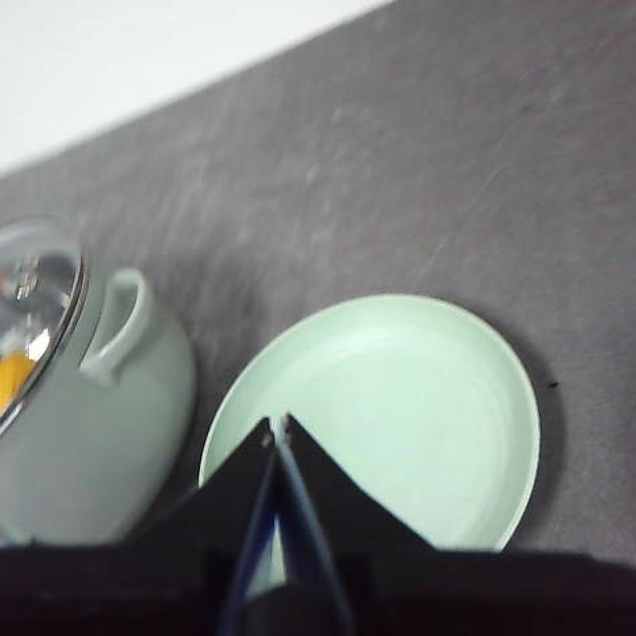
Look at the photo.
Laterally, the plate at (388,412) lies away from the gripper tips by seven centimetres to the right.
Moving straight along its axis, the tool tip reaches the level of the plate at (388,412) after twenty centimetres.
